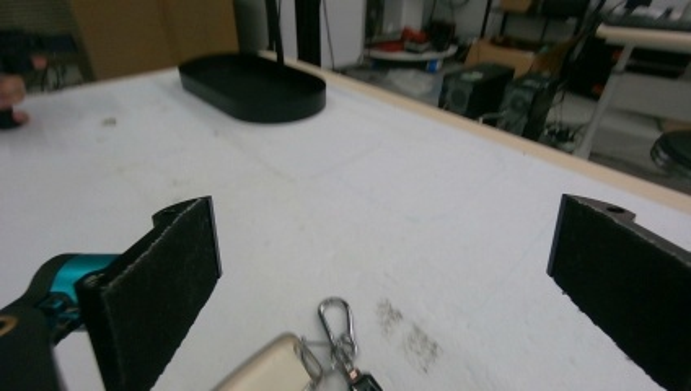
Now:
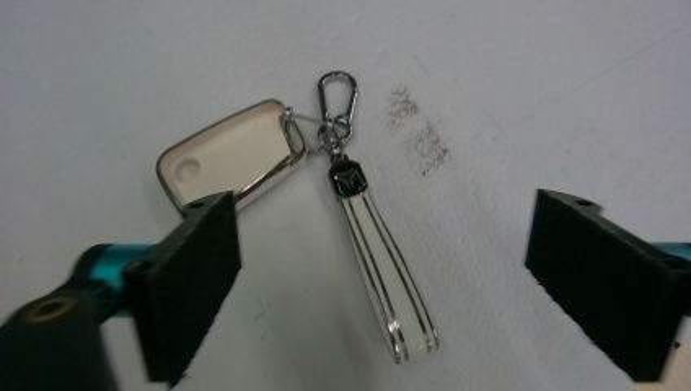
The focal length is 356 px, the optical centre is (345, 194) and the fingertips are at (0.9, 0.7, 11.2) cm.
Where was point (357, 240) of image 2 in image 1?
out of view
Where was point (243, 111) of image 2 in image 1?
[264, 350]
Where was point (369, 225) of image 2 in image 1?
out of view
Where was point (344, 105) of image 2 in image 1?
[343, 324]
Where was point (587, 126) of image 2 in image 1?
[530, 298]
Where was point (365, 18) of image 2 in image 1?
[339, 252]
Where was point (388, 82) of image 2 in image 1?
[372, 298]
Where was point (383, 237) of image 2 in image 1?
out of view
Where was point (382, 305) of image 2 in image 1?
out of view
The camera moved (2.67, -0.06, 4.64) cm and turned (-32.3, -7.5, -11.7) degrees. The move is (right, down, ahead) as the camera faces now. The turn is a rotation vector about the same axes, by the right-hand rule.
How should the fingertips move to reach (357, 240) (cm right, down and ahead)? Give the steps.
Same point in image 1: out of view, so can't triangulate
Estimated depth ≈ 15.6 cm
Right of the camera = (x - centre x) · depth / focal length = (357 - 345) · 15.6 / 356 = 0.5 cm
Down from the camera = (y - centre y) · depth / focal length = (240 - 194) · 15.6 / 356 = 2.0 cm
From the fingertips = (right, down, depth) - fingertips = (0.5, 2.0, 15.6) - (0.9, 0.7, 11.2) = (-0.4, 1.3, 4.4) cm
Between the fingers? no
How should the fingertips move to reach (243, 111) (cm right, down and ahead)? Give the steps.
Same point in image 1: (264, 350)
Lens distortion: small
Corrected for the turn = (264, 350) rotated by (32.3, 7.5, 11.7) degrees = (309, 127)
Parallax in x = 309 - 243 = 66 px
Pixels from centre = 309 - 345 = -36 px
Depth = (focal length · move right - pixels from centre · move ahead) / parallax = (356 · 2.67 - (-36) · 4.64) / 66 = (950.52 - (-167.04)) / 66 = 1117.56 / 66 = 16.9 cm
Right of the camera = (x - centre x) · depth / focal length = (243 - 345) · 16.9 / 356 = -4.8 cm
Down from the camera = (y - centre y) · depth / focal length = (111 - 194) · 16.9 / 356 = -3.9 cm
From the fingertips = (right, down, depth) - fingertips = (-4.8, -3.9, 16.9) - (0.9, 0.7, 11.2) = (-5.7, -4.6, 5.7) cm
Between the fingers? no
